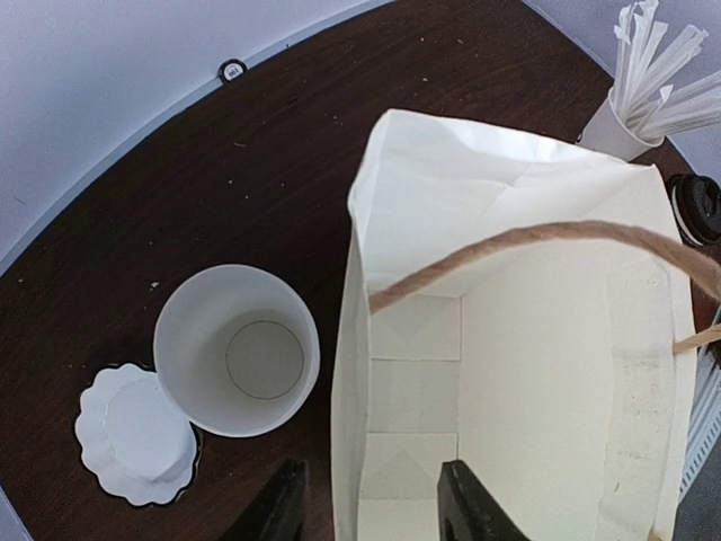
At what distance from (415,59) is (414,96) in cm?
7.4

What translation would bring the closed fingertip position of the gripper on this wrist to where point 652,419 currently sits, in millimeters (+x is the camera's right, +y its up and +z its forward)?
(113, -2, 24)

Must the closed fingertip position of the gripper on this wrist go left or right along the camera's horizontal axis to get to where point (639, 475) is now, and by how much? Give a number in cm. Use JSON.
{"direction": "right", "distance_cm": 10.9}

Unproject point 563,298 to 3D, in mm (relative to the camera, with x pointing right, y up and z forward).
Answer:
(110, -9, 198)

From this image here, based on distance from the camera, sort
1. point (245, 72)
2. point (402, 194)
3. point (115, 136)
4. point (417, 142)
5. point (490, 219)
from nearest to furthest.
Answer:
point (417, 142) → point (402, 194) → point (490, 219) → point (115, 136) → point (245, 72)

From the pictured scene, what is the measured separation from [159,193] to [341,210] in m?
0.21

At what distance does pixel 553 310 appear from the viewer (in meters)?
0.21

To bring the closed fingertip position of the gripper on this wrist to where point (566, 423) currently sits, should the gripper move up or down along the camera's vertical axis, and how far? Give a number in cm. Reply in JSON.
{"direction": "down", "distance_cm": 2.4}

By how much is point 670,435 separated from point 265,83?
0.51 metres

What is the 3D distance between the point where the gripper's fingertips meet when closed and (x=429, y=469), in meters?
0.28

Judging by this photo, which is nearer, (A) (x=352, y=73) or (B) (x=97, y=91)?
(B) (x=97, y=91)

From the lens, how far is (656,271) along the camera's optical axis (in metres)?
0.13

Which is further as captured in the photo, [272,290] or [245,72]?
[245,72]

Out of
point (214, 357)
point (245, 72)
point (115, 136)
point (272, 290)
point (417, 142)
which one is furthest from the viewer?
point (245, 72)

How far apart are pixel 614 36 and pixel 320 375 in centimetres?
73.6

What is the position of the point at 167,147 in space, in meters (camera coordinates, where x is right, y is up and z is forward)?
(-0.247, 0.164, 0.395)

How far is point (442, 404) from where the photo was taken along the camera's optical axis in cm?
35.4

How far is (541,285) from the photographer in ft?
0.74

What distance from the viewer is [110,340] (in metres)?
0.34

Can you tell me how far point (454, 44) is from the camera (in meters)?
0.47

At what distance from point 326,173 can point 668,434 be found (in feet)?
1.25

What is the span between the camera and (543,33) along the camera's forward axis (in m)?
0.51

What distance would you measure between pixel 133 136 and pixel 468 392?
1.635ft

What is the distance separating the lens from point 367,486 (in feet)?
1.08

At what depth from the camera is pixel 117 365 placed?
0.29 m

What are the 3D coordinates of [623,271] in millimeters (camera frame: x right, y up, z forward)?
(116, 5, 148)

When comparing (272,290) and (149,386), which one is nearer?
(272,290)
